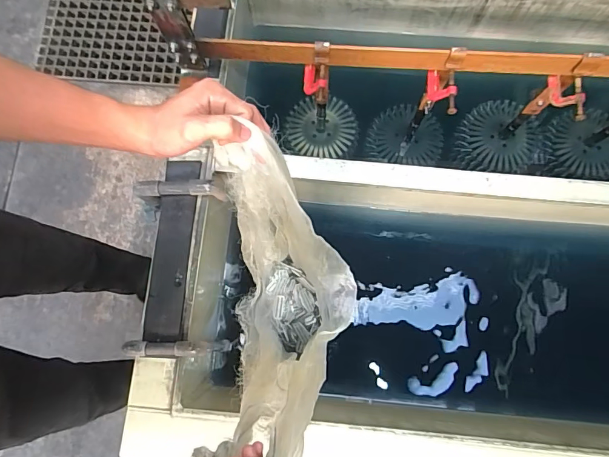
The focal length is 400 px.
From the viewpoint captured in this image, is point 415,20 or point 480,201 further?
point 415,20

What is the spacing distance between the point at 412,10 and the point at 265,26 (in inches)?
16.41

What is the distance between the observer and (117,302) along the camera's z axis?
1262mm

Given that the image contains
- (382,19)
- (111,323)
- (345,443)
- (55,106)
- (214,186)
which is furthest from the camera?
(111,323)

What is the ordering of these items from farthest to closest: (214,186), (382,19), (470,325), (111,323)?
(111,323), (382,19), (470,325), (214,186)

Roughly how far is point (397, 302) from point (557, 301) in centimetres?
40.1

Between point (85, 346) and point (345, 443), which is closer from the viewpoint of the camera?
point (345, 443)

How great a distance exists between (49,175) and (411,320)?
1.223 metres

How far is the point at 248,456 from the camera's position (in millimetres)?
350

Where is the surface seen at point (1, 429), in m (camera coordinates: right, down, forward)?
(-0.414, 0.274, 0.552)

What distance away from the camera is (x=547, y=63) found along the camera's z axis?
79.1 cm

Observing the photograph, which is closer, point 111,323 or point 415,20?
point 415,20

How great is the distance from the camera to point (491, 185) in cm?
83.8

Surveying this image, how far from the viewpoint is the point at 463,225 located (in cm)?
124.2

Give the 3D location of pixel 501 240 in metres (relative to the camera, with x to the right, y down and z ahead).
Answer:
(0.610, 0.038, 1.252)

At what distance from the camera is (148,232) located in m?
1.304

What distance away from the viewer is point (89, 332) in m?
1.235

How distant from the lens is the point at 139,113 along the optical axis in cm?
36.5

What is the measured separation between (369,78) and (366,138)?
0.271 m

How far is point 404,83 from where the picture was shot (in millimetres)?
1337

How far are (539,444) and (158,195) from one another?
2.892ft

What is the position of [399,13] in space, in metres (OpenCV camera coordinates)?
(0.256, -0.584, 1.095)

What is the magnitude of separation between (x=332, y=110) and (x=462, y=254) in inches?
22.31
